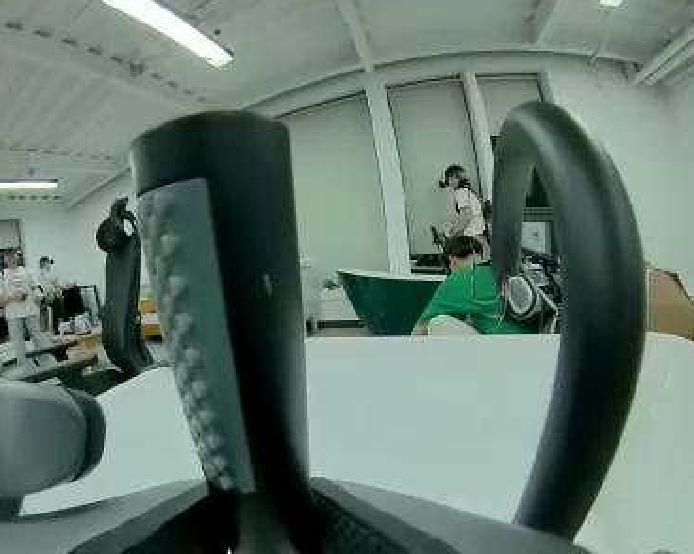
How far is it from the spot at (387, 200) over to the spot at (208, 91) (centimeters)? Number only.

241.7

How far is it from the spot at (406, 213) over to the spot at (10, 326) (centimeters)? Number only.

496.7

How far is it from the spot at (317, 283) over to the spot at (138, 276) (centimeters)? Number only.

270.0

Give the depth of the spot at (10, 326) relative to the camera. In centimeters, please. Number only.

192.4

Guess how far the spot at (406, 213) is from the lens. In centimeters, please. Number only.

322.0

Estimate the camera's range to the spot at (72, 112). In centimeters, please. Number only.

212.1

